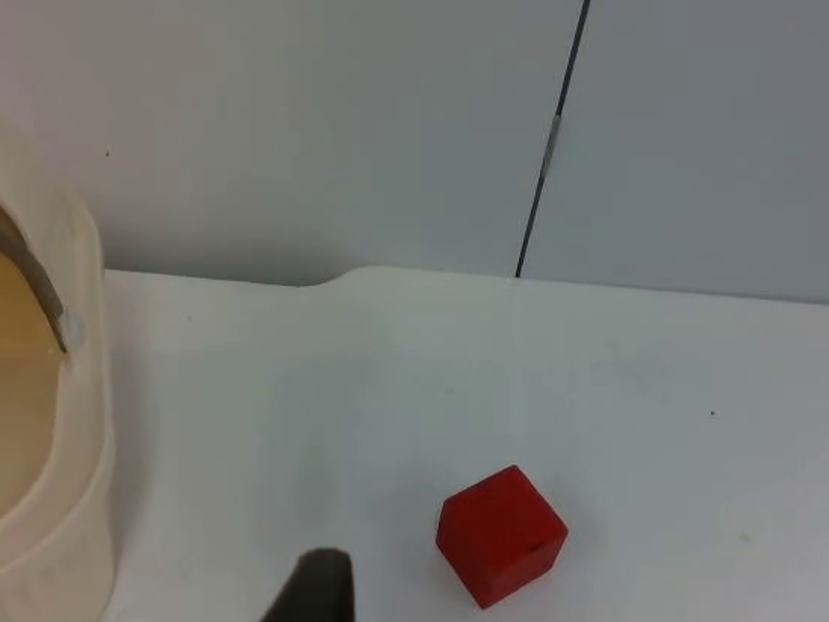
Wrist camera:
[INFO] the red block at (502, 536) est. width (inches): 2.7
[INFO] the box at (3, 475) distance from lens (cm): 55.2
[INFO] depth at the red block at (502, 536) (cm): 49.9
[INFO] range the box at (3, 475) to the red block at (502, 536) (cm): 29.7
